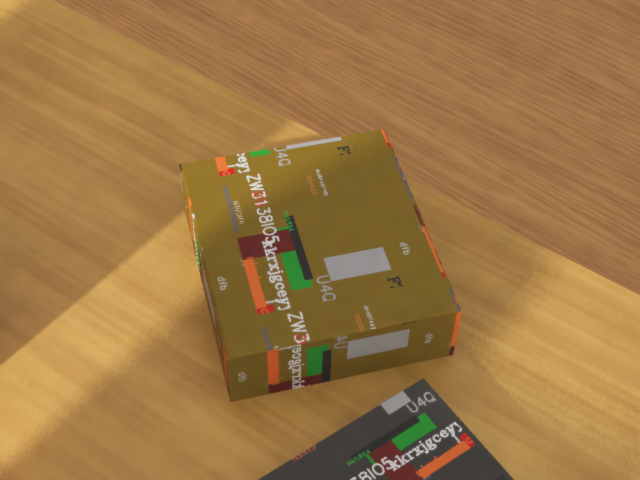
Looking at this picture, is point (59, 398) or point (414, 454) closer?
point (414, 454)

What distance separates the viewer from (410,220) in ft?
1.23

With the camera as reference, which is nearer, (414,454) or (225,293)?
(414,454)

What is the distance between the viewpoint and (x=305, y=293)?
0.35m

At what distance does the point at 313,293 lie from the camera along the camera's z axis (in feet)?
1.16

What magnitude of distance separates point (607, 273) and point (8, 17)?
2.769 feet

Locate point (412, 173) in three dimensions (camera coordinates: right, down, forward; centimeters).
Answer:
(11.1, -7.9, 127.4)

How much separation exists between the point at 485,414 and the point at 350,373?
4.7 centimetres

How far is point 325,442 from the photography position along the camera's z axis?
1.087 ft

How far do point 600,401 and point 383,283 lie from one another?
0.276ft

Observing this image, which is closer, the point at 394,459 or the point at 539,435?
the point at 394,459

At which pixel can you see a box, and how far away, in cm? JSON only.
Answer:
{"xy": [316, 264], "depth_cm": 36.2}

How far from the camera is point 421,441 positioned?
33.2cm

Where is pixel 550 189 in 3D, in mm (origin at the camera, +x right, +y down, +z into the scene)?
(273, -60, 1261)

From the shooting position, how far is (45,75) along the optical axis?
0.46m

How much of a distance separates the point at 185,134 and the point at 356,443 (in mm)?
167

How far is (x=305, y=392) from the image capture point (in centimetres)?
36.2

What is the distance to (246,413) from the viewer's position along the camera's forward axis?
1.168 ft
